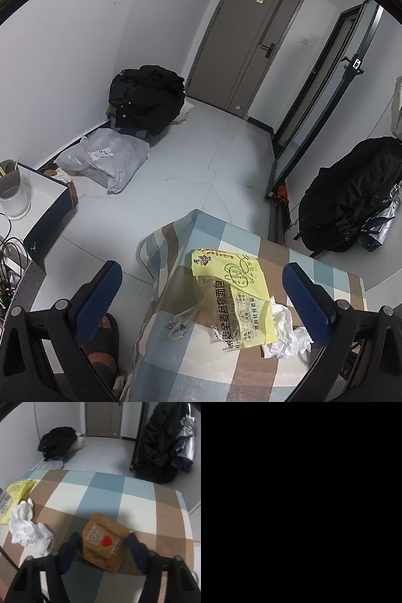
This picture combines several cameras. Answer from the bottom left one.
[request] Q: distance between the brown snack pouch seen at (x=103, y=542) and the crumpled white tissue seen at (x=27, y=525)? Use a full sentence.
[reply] Measured point to point, the brown snack pouch seen at (x=103, y=542) and the crumpled white tissue seen at (x=27, y=525) are 0.103 meters apart.
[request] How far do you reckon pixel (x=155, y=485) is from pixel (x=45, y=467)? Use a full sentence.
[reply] Going straight from pixel (x=155, y=485) to pixel (x=45, y=467) covers 0.970 meters.
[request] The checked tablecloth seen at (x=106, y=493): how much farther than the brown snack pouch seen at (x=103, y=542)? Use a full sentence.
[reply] How much farther the checked tablecloth seen at (x=106, y=493) is than the brown snack pouch seen at (x=103, y=542) from the camera: 0.053 meters.
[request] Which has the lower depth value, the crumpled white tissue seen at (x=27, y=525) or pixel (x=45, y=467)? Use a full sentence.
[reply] Looking at the crumpled white tissue seen at (x=27, y=525) and pixel (x=45, y=467), the camera sits closer to the crumpled white tissue seen at (x=27, y=525).
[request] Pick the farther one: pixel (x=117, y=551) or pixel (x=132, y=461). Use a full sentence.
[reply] Between pixel (x=117, y=551) and pixel (x=132, y=461), the object deeper in the scene is pixel (x=132, y=461).
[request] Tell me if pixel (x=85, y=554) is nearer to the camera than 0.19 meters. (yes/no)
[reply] Yes
